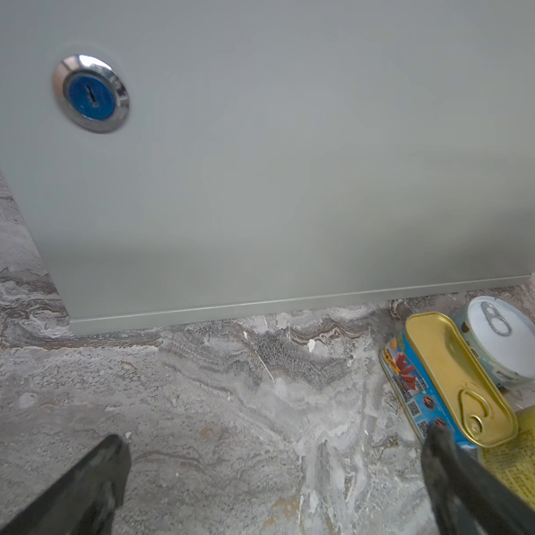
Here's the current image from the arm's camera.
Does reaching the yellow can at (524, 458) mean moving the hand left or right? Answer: Right.
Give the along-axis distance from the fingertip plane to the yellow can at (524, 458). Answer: 7.3 cm.
